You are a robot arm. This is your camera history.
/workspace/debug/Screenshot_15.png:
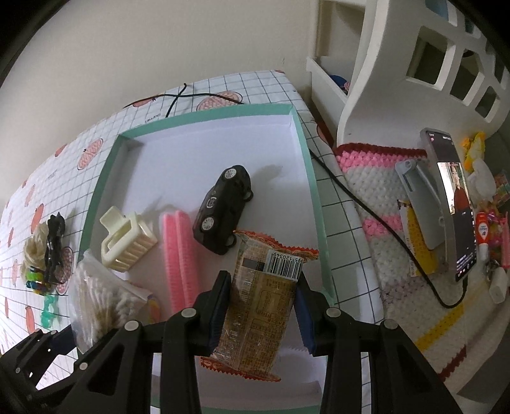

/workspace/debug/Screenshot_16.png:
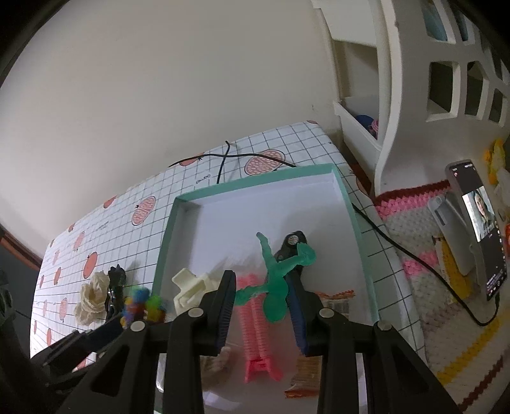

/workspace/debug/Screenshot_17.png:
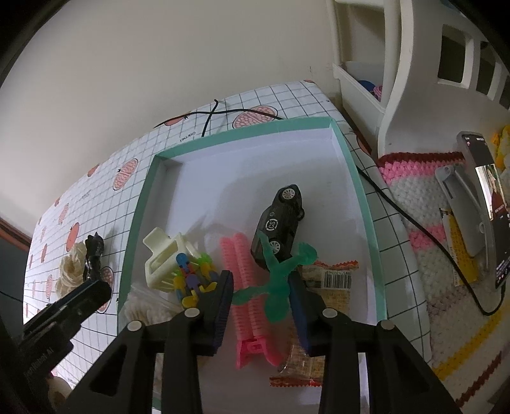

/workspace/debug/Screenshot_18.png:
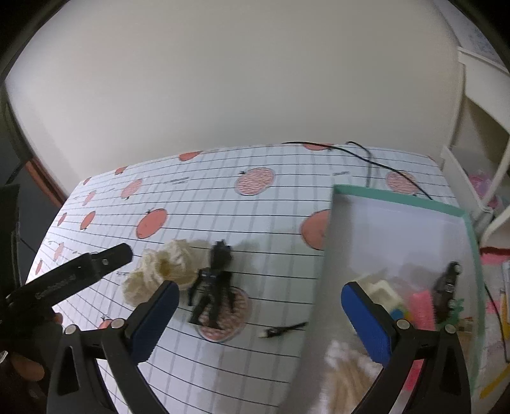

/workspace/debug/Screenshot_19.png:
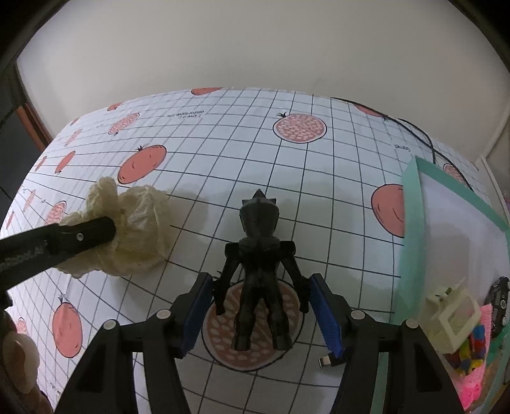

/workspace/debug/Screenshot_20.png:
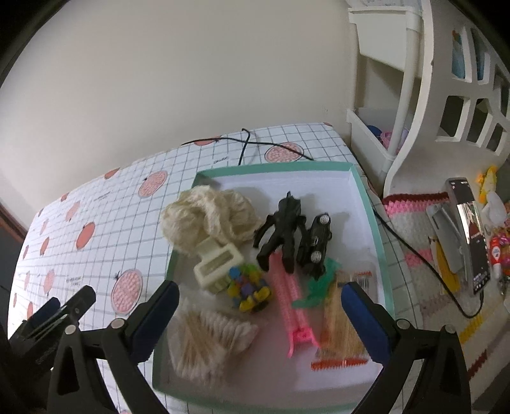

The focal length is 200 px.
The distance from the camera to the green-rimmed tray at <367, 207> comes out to 211 millimetres.
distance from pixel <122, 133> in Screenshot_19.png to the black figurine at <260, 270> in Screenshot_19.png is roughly 327 millimetres
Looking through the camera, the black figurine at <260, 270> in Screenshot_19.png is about 112 millimetres away.
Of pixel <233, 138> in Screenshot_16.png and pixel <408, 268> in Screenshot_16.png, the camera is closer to pixel <408, 268> in Screenshot_16.png.
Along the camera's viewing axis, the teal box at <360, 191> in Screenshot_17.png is 144 millimetres out.
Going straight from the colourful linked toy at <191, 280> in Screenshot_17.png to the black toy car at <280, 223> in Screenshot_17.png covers 77 millimetres.
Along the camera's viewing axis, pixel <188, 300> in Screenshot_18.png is 215 millimetres out.
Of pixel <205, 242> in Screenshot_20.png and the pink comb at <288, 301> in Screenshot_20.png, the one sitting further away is pixel <205, 242> in Screenshot_20.png.
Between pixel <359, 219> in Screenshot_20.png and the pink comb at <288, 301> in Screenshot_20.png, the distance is 138 millimetres.
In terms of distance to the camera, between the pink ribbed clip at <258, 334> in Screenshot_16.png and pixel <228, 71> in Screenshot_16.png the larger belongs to pixel <228, 71> in Screenshot_16.png.
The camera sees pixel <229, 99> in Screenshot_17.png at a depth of 309 millimetres.
